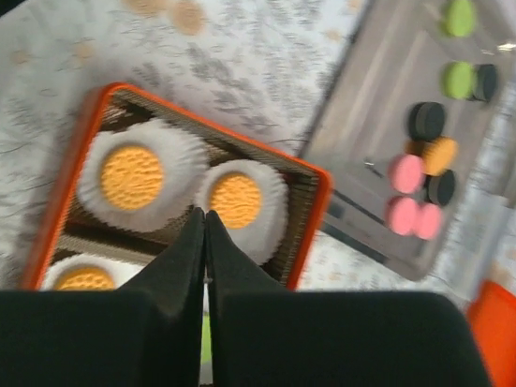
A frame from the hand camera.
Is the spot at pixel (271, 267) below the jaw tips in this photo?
Yes.
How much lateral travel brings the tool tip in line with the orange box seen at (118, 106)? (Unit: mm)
I'd say 66 millimeters left.
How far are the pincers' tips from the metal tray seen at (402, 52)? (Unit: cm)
It's 38.6 centimeters.
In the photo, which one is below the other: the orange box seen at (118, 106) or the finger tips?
The finger tips appear below the orange box seen at (118, 106) in the photo.
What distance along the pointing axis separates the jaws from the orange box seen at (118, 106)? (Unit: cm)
Still 13.6 centimeters.
